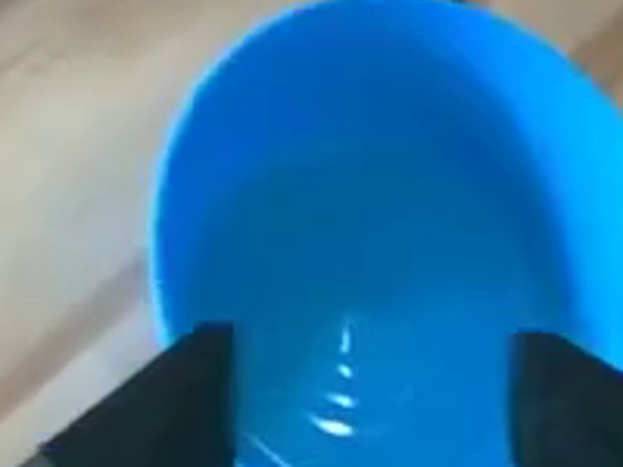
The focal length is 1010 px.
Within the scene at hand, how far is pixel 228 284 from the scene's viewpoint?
22.4 centimetres

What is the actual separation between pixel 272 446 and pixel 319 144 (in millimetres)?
69

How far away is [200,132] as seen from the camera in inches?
7.53

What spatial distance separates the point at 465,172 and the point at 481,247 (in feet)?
0.061

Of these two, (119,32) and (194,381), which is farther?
(119,32)

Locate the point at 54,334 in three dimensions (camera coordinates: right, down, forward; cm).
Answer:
(-5.3, 2.1, 20.8)

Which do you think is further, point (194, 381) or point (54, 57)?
point (54, 57)

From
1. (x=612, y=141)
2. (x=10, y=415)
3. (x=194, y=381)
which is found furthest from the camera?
(x=612, y=141)

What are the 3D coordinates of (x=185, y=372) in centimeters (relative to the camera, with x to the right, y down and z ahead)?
(-1.1, 1.2, 9.0)

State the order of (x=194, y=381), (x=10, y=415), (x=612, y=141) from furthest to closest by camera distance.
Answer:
(x=612, y=141) > (x=10, y=415) > (x=194, y=381)

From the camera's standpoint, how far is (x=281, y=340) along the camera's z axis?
22.5 cm

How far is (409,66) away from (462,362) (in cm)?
7.1

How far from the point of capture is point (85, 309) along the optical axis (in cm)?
21.2

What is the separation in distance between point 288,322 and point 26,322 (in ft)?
0.186

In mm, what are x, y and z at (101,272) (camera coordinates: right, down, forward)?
(-45, 8, 216)

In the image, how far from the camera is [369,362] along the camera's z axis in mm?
232

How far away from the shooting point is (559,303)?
23.9 centimetres

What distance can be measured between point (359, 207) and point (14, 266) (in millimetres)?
80

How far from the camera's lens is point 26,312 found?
208mm

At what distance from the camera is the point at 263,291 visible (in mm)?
226

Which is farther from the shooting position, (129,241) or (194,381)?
(129,241)

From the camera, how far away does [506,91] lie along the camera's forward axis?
0.743ft

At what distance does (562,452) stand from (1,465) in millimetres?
138
